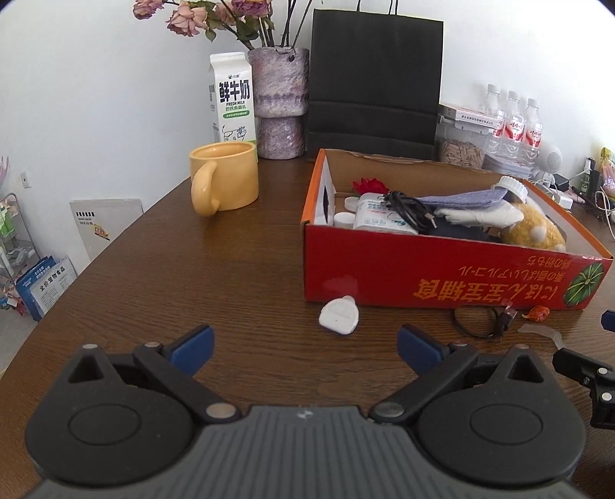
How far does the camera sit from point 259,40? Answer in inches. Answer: 17.7in.
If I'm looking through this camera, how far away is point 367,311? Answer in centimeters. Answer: 22.6cm.
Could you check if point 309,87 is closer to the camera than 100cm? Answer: Yes.
